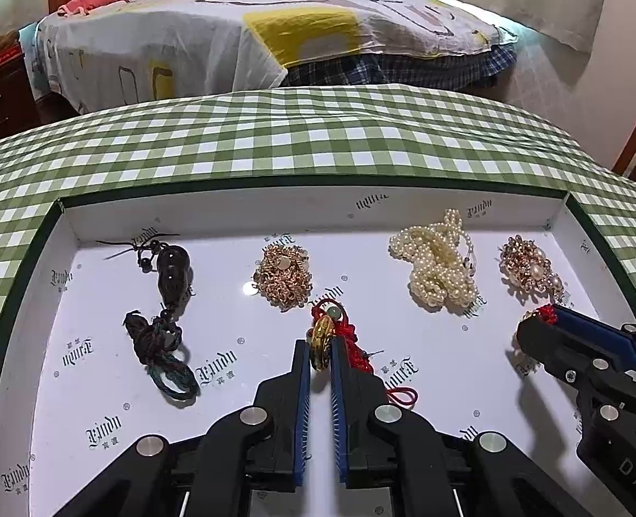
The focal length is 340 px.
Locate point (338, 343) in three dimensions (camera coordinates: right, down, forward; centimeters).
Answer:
(0.7, 2.9, 11.2)

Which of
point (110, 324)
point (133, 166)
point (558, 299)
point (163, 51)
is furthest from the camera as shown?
point (163, 51)

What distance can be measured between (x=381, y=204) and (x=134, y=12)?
2.198 feet

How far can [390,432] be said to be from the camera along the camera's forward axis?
0.228 feet

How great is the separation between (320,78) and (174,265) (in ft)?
1.417

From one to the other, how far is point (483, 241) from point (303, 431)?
16.7 centimetres

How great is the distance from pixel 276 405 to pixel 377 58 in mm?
609

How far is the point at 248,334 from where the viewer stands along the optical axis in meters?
0.142

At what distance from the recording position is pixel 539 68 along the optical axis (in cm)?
112.3

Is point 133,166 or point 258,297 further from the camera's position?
point 133,166

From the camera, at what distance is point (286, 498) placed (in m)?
0.099

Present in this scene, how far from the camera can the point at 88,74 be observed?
71.7cm

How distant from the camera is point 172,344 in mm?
125

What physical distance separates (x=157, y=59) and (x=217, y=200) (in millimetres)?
501

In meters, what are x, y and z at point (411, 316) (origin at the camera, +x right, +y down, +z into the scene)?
(0.045, 0.027, 0.154)

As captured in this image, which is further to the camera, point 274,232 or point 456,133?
point 456,133

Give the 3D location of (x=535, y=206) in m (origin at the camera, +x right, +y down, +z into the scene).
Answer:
(0.147, -0.036, 0.192)

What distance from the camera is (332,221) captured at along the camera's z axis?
18.3 centimetres

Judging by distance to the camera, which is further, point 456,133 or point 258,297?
point 456,133

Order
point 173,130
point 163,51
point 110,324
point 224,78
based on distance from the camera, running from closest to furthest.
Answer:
point 110,324
point 173,130
point 224,78
point 163,51

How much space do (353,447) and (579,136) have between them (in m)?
1.772

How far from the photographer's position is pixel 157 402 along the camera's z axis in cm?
11.7

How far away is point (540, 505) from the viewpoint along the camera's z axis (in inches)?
1.63
